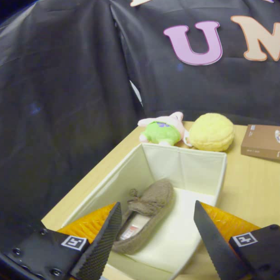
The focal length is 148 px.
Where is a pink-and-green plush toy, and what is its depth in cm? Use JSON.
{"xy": [163, 130], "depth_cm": 55.2}
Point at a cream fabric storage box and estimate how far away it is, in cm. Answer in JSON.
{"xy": [200, 160], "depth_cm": 29.0}
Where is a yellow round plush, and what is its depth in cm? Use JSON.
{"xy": [211, 132], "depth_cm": 47.4}
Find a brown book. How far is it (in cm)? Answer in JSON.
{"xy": [277, 143], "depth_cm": 39.5}
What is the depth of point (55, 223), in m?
0.400
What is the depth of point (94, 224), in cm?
9.3
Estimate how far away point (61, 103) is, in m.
0.548
